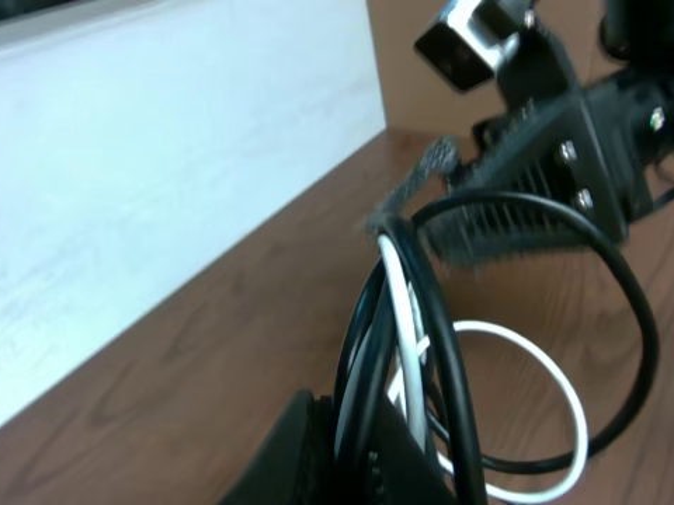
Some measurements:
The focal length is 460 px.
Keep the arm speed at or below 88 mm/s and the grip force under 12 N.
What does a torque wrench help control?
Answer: How tightly a bolt is turned
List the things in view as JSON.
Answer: ["black cables", "white cable", "black gripper", "black mechanical device", "brown wood-grain surface", "white panel or wall"]
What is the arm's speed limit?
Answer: The arm's speed limit is 88 mm/s.
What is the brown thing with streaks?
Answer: A wood-grain surface
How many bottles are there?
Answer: Zero
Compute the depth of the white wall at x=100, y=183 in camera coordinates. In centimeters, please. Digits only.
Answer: 56.4
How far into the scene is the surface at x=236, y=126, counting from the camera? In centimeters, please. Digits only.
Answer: 70.7
